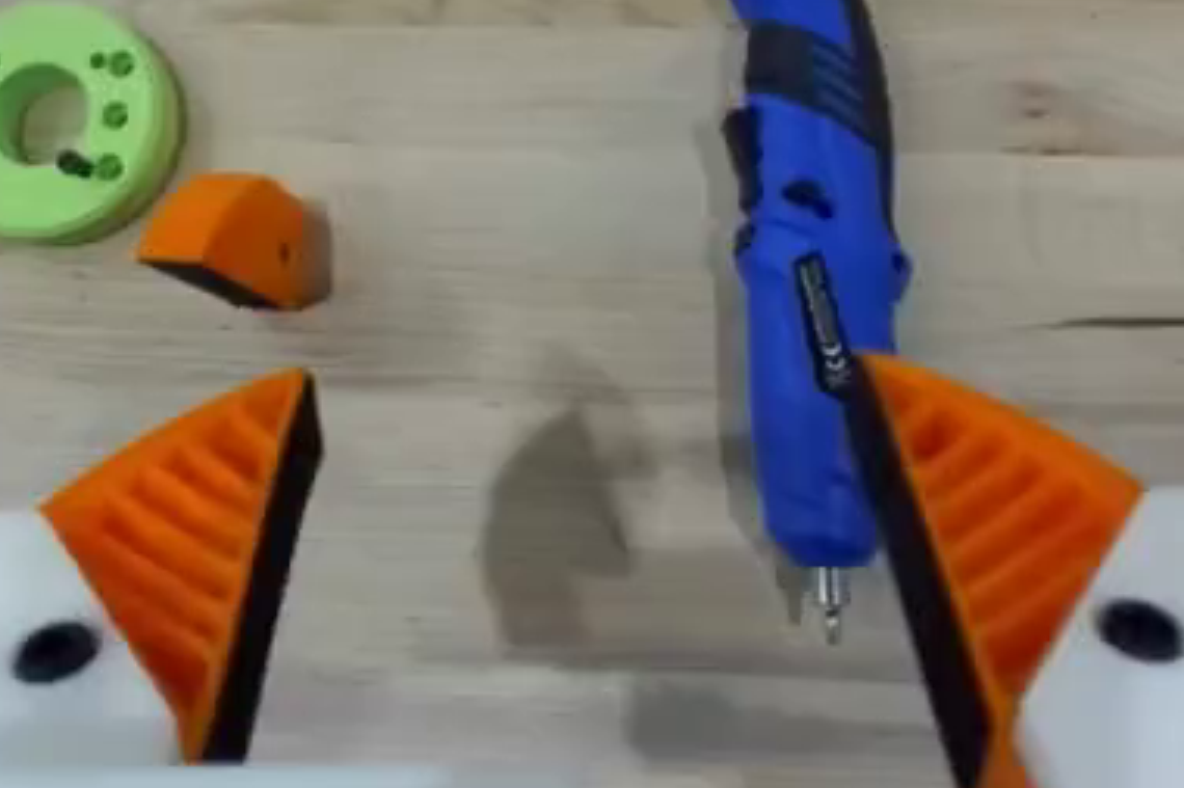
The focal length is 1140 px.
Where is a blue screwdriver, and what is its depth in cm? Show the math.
Pixel: (824, 266)
Endpoints: (745, 302), (904, 287)
Size in pixels = sqrt((904 - 745)^2 + (302 - 287)^2) = 160 px
Physical size ≈ 5.1 cm
Distance from the camera = focal length * physical size / size in pixels = 1140 * 5.1 / 160 = 36.3 cm
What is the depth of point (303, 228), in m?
0.411
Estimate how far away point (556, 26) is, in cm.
41.8
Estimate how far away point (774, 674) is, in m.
0.378
